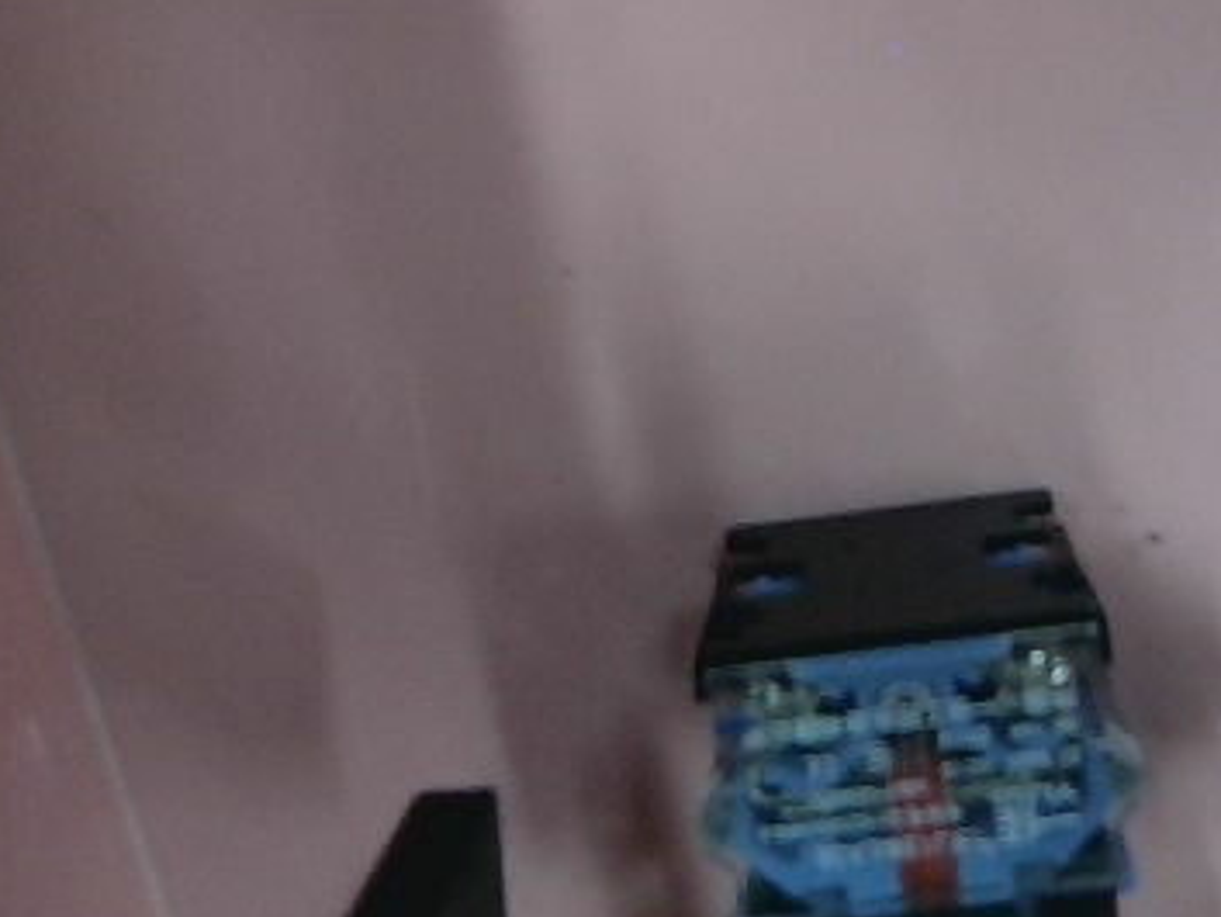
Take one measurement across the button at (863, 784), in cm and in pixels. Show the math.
True size ~ 3.6 cm
Endpoints: (707, 805), (1132, 749)
Size in the image = sqrt((1132 - 707)**2 + (805 - 749)**2) = 429 px
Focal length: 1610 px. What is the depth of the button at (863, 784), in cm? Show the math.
Distance from the camera = focal length * true size / size in the image = 1610 * 3.6 / 429 = 13.5 cm
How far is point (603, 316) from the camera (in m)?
0.152
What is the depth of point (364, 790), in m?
0.162
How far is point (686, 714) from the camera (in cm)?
16.2
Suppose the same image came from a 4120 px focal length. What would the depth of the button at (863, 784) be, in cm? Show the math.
Distance from the camera = focal length * true size / size in the image = 4120 * 3.6 / 429 = 34.6 cm
